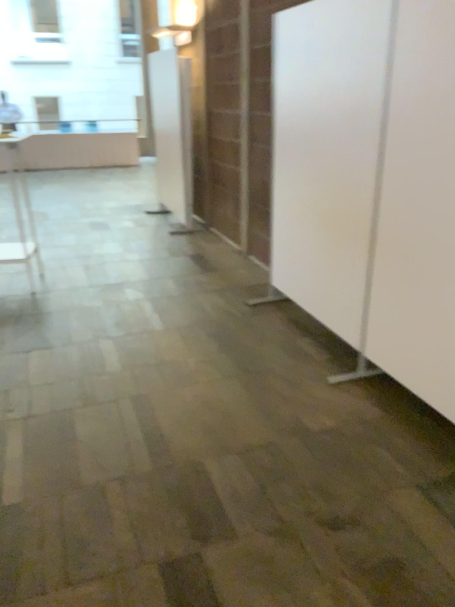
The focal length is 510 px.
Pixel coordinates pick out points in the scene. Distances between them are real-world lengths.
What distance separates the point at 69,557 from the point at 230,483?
0.66m

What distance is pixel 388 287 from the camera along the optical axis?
98.4 inches

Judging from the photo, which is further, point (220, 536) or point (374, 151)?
point (374, 151)

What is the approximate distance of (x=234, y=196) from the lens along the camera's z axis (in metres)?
4.99

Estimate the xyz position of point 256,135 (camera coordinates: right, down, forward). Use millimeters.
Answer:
(238, -1440, 4418)

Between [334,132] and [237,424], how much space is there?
5.34 feet

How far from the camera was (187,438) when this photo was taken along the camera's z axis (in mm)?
2361

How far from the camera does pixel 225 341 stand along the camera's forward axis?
330 centimetres

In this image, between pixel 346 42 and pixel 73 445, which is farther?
pixel 346 42

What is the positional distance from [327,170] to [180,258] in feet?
7.61

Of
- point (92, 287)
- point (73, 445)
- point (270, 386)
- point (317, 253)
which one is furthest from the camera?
point (92, 287)

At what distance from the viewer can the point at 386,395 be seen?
268cm

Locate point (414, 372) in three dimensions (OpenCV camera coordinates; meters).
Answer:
(0.87, 0.33, 2.39)

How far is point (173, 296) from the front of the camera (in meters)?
4.04

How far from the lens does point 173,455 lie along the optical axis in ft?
7.38

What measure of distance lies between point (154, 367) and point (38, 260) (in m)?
2.29

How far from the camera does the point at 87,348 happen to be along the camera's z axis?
3230 millimetres

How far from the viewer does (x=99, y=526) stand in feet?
6.18

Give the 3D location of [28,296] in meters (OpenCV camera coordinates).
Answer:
(-1.58, -0.04, 4.03)

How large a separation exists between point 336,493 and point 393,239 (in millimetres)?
1174

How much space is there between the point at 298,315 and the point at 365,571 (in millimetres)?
2067

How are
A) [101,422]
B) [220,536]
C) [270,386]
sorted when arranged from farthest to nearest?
[270,386] → [101,422] → [220,536]

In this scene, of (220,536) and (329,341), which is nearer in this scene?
(220,536)
